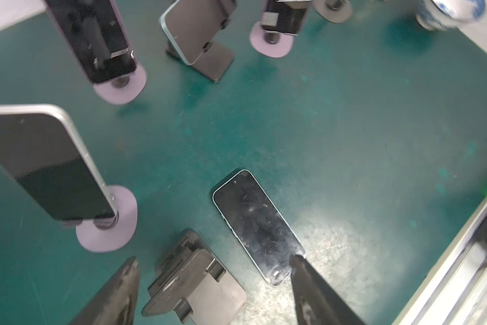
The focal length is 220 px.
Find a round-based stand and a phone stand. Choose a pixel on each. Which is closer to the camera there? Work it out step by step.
Round-based stand: pixel (119, 91), depth ≈ 36.8 cm
Phone stand: pixel (273, 43), depth ≈ 42.5 cm
Compare the depths: 36.8 < 42.5
Answer: round-based stand
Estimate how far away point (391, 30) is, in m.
0.47
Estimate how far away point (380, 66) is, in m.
0.43
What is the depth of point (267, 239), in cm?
31.4
